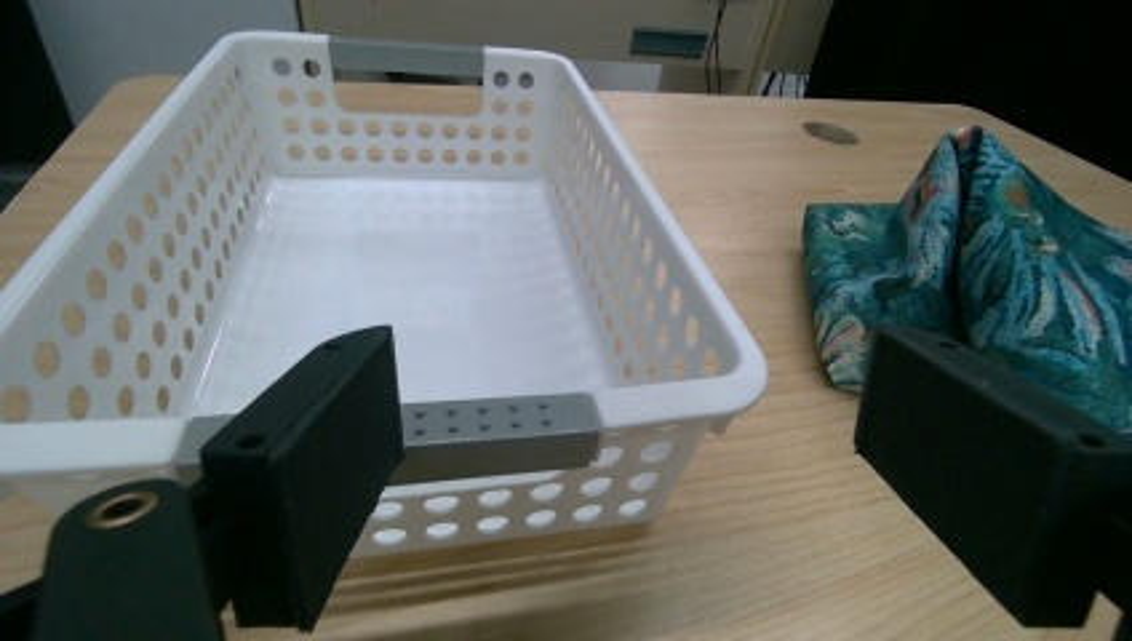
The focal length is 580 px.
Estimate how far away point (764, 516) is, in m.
0.197
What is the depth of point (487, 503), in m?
0.153
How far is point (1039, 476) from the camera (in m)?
0.065
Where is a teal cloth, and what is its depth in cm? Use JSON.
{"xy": [975, 260], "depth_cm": 20.8}
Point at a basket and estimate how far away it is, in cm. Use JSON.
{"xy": [289, 220], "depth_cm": 29.1}
